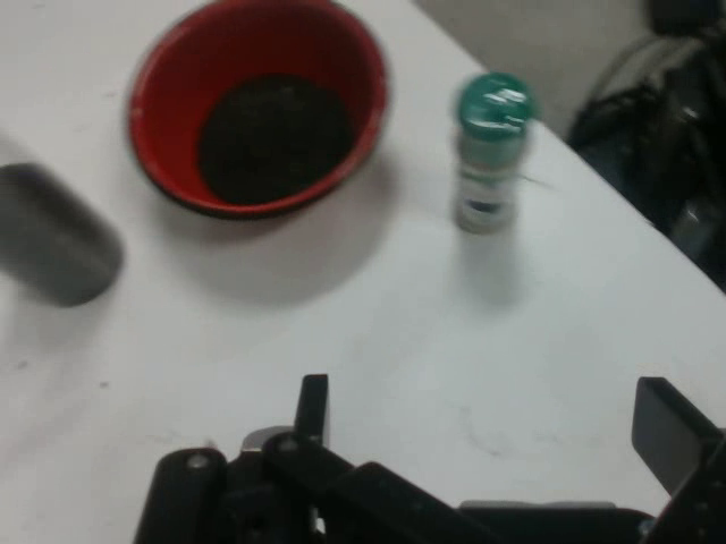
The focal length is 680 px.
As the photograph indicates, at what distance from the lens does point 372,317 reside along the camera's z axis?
0.400 m

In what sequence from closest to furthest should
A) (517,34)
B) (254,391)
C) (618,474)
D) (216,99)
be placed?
(618,474) → (254,391) → (216,99) → (517,34)

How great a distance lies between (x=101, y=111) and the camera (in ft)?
1.579

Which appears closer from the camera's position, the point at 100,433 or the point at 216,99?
the point at 100,433

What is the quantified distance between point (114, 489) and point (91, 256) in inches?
5.18

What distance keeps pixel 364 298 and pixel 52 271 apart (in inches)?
6.86

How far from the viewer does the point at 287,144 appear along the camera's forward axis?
43.1cm

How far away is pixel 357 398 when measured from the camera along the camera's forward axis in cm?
38.4

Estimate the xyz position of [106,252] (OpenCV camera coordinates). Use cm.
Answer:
(-15.4, -1.2, 41.3)

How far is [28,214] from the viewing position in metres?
0.345

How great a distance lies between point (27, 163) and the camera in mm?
352

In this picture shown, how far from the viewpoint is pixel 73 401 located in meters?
0.403

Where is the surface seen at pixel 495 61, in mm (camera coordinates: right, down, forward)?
(244, -389, 1273)

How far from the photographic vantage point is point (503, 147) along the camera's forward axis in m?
0.322

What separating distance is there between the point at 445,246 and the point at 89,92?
0.914 feet

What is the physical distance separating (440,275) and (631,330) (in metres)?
0.109

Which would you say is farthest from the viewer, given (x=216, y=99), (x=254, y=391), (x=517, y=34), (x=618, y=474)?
(x=517, y=34)

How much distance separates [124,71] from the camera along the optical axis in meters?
0.492

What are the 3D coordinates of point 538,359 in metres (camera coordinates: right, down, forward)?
(0.097, 0.049, 0.381)

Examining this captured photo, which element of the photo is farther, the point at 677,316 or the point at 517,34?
the point at 517,34

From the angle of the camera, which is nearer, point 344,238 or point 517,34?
point 344,238

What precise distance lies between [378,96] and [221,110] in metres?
0.122

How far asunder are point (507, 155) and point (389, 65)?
0.557ft
